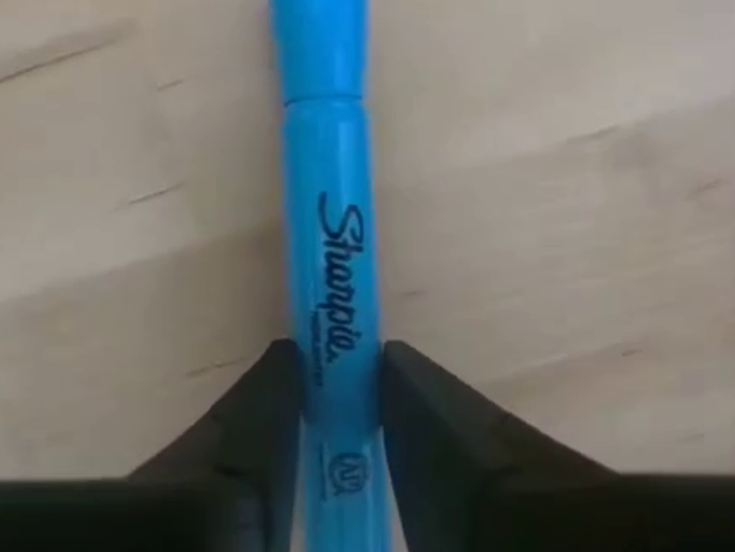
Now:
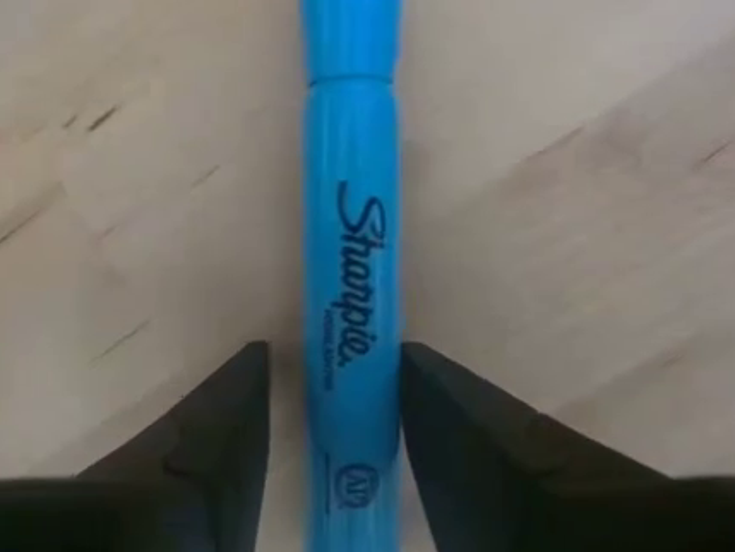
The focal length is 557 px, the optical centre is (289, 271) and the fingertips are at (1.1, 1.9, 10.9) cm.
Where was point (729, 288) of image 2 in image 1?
[692, 302]
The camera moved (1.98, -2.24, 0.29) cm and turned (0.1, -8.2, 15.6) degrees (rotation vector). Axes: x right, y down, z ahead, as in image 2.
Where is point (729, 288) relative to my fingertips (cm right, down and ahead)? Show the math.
Same point in image 1: (692, 302)
Lens distortion: small
Without the rotation = (692, 302) rotated by (-0.1, 8.2, -15.6) degrees = (820, 172)
Shift in y = 172 - 288 = -116 px
Pixels from centre = 172 - 271 = -99 px
Depth = (focal length * move down - pixels from centre * move ahead) / shift = (557 * (-2.24) - (-99) * 0.29) / (-116) = (-1247.68 - (-28.71)) / (-116) = -1218.97 / (-116) = 10.5 cm
Right of the camera = (x - centre x) * depth / focal length = (729 - 289) * 10.5 / 557 = 8.3 cm
Down from the camera = (y - centre y) * depth / focal length = (288 - 271) * 10.5 / 557 = 0.3 cm
Offset = (right, down, depth) - fingertips = (8.3, 0.3, 10.5) - (1.1, 1.9, 10.9) = (7.2, -1.6, -0.4) cm
Between the fingers? no
